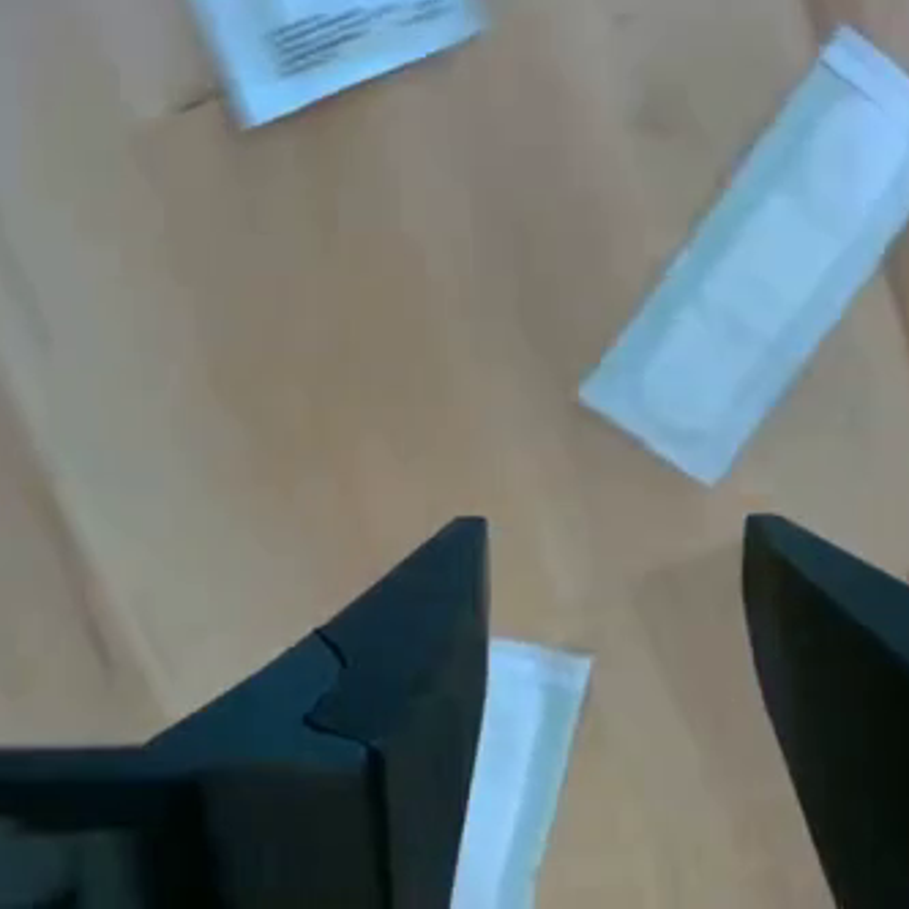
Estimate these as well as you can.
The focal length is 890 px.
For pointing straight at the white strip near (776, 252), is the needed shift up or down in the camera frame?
up
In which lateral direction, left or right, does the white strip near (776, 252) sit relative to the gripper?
right
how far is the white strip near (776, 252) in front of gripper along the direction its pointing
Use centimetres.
around 8.3 centimetres
